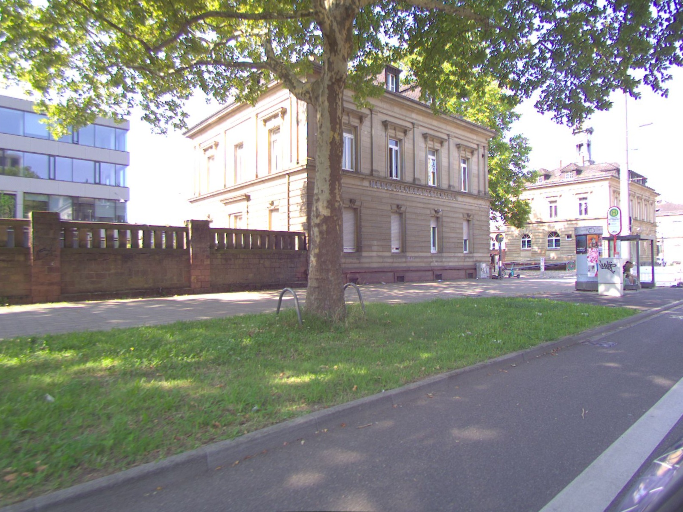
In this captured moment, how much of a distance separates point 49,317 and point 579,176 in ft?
178

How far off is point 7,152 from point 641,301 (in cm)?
5082

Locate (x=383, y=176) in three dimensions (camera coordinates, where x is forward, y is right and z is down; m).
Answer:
(21.63, 2.12, -3.91)

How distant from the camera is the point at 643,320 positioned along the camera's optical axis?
34.3ft

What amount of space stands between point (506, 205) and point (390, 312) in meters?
29.0

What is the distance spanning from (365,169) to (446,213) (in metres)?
6.93

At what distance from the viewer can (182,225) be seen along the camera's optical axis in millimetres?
14979

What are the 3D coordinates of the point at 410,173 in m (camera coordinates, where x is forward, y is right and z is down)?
(23.70, 3.84, -4.41)

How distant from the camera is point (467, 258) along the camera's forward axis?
89.0ft

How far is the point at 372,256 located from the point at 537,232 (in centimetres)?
3995

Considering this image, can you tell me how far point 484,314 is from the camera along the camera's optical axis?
1009cm

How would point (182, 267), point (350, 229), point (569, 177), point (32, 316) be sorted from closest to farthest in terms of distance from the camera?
point (32, 316) → point (182, 267) → point (350, 229) → point (569, 177)

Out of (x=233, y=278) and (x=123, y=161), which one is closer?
(x=233, y=278)

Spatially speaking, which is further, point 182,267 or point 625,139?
point 625,139

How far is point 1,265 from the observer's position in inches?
450

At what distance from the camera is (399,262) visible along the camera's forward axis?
22.8 m

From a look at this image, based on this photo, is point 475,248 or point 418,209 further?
point 475,248

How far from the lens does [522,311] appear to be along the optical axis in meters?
10.6

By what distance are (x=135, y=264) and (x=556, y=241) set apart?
5100 centimetres

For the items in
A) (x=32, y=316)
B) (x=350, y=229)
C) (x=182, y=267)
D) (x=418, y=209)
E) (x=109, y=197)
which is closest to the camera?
(x=32, y=316)

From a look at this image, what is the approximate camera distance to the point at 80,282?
12.7m

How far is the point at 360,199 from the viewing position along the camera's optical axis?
2081 centimetres

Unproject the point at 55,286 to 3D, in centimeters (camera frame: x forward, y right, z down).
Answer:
(1222, -843, 85)
